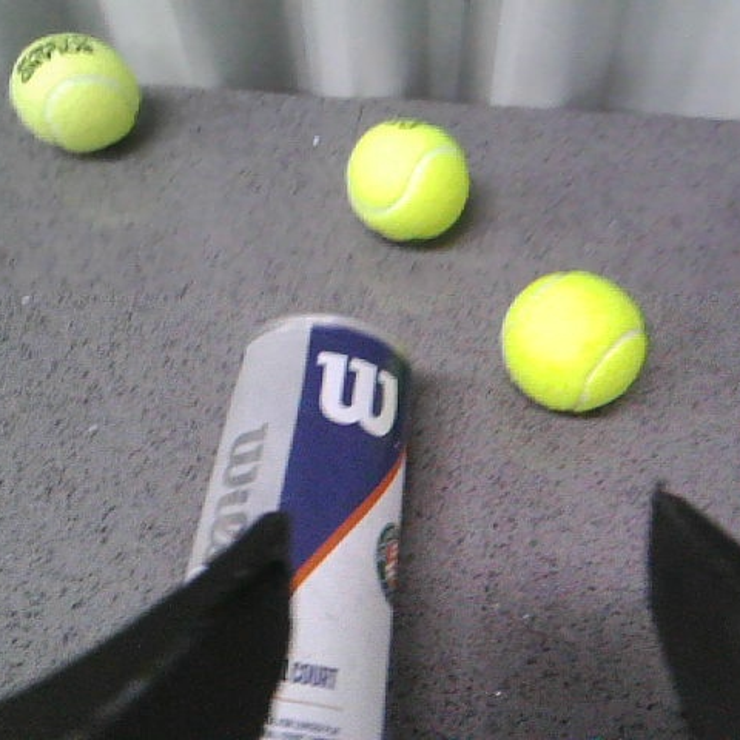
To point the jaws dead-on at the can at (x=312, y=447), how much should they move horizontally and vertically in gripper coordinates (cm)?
Left: 5.6 centimetres; down: 5.8 centimetres.

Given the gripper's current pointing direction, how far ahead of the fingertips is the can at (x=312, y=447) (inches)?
~5.8 inches.

